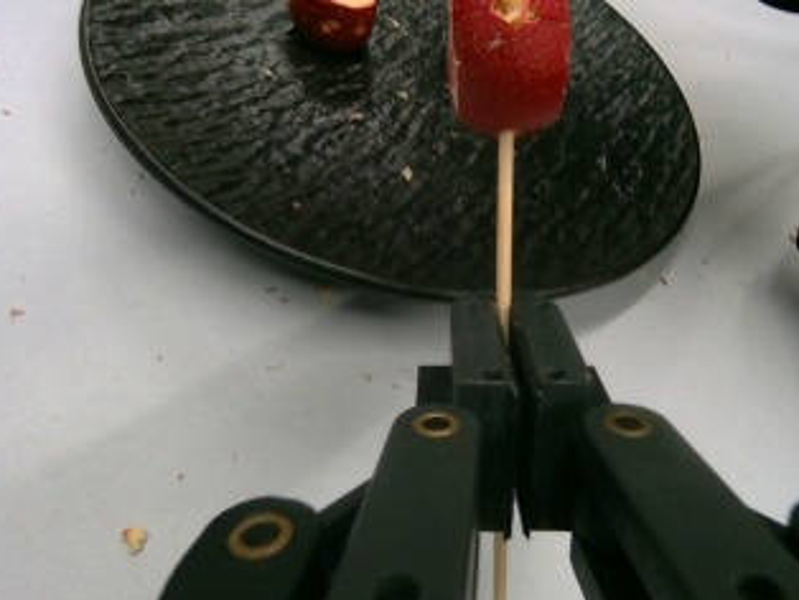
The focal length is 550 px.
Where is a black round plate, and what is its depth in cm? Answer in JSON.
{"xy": [309, 143], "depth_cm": 16.6}
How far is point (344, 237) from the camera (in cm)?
14.2
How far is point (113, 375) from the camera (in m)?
0.127
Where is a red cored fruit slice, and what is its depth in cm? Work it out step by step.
Position in the image: (507, 69)
Endpoints: (449, 67), (568, 67)
Size in pixels = 568 - 449 = 119 px
Actual size: about 1.9 cm
Distance = focal length * actual size / size in pixels = 550 * 1.9 / 119 = 8.8 cm
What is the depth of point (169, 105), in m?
0.151
